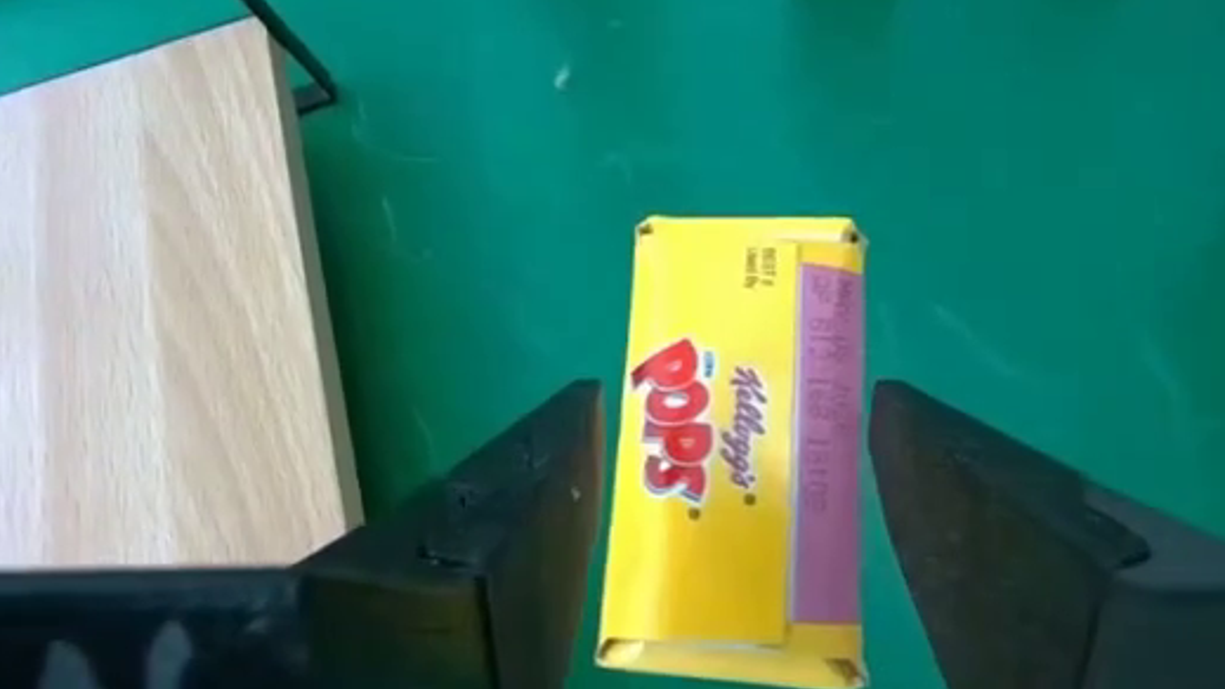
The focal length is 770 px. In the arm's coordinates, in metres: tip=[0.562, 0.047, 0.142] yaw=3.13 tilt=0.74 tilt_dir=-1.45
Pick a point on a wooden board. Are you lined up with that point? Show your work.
Wooden board: pixel (130, 435)
Going straight down, the gripper lands at: (742, 421)
Error right in the picture ≈ -0.171 m
Error up in the picture ≈ 0.015 m
Picture right, in the arm's axes = (cos(yaw), sin(yaw)) = (cos(3.13), sin(3.13)) = (-1.000, 0.012)
Picture up, in the arm's axes = (-sin(yaw), cos(yaw)) = (-0.012, -1.000)
Move = error right · picture right + error up · picture up = -0.171 · (-1.000, 0.012) + 0.015 · (-0.012, -1.000) = (0.171, -0.017) m
New position = tip + move = (0.562, 0.047) + (0.171, -0.017) = (0.733, 0.030) m
Length of the move = √(0.171² + (-0.017)²) = 0.172 m
Lined up (within 0.02 m)? 0.172 ≥ 0.02, so no
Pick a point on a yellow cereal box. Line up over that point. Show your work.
Yellow cereal box: pixel (735, 558)
Going straight down, the gripper lands at: (742, 421)
Error right in the picture ≈ -0.002 m
Error up in the picture ≈ -0.020 m
Picture right, in the arm's axes = (cos(yaw), sin(yaw)) = (cos(3.13), sin(3.13)) = (-1.000, 0.012)
Picture up, in the arm's axes = (-sin(yaw), cos(yaw)) = (-0.012, -1.000)
Move = error right · picture right + error up · picture up = -0.002 · (-1.000, 0.012) + (-0.020) · (-0.012, -1.000) = (0.002, 0.020) m
New position = tip + move = (0.562, 0.047) + (0.002, 0.020) = (0.564, 0.067) m
Length of the move = √(0.002² + 0.020²) = 0.02010 m
Already lined up (within 0.02 m)? 0.02010 ≥ 0.02, so no
